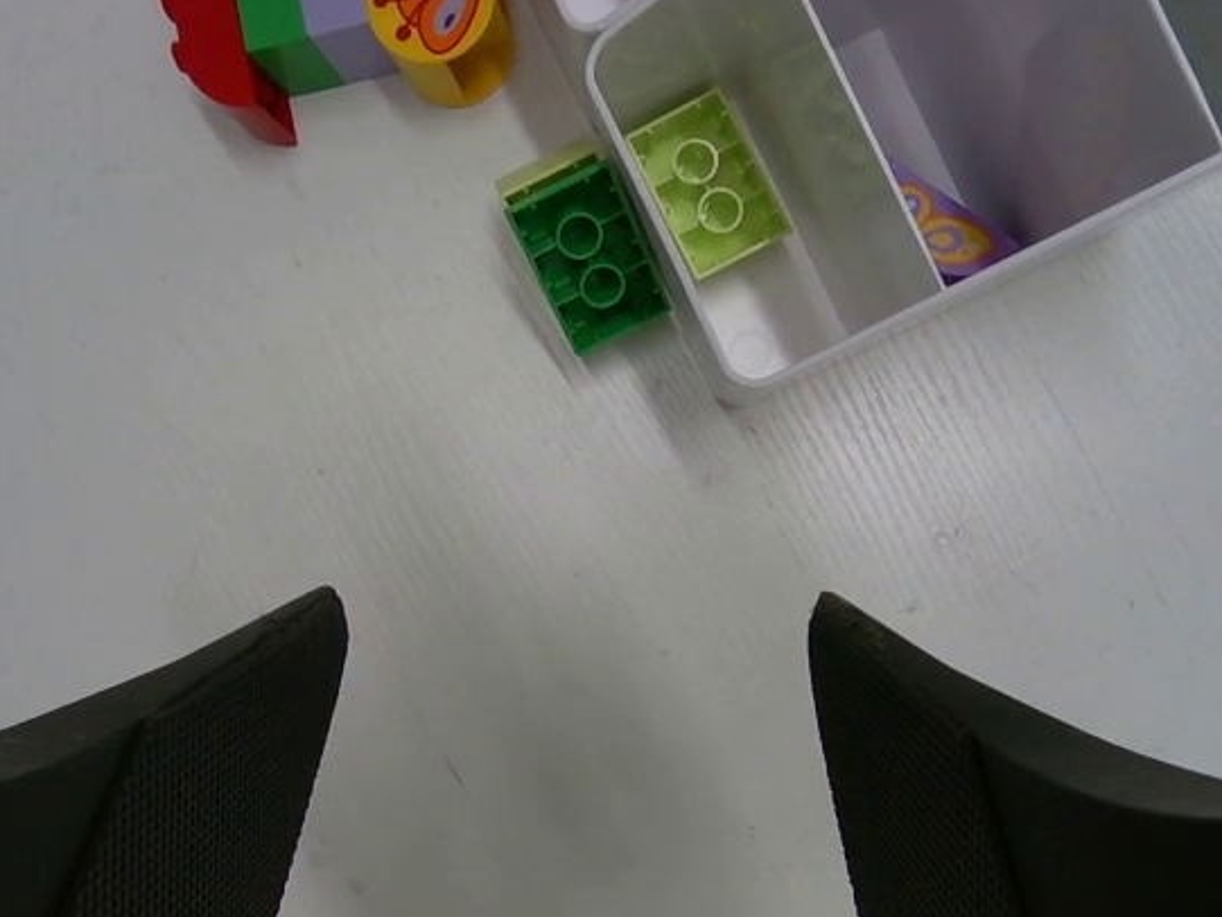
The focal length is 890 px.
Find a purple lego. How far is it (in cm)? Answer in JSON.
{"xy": [335, 16], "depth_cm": 25.9}
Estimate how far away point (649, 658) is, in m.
0.289
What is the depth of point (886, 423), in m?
0.282
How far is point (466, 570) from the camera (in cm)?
29.2
